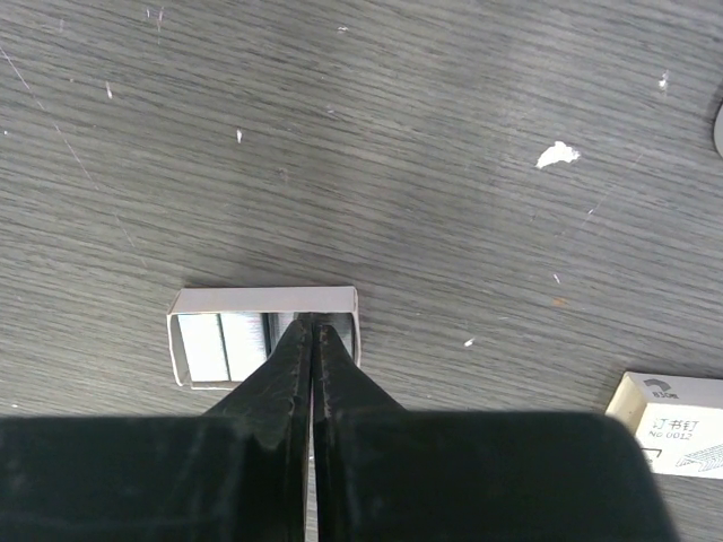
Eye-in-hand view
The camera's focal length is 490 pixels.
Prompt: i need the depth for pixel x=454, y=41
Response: 116 mm or so.

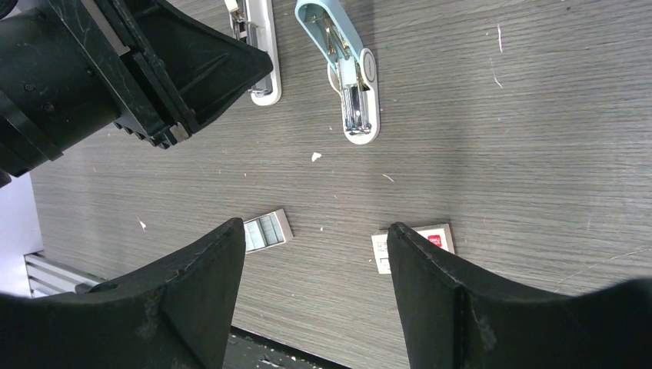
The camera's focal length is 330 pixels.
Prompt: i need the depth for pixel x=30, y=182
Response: 628 mm or so.

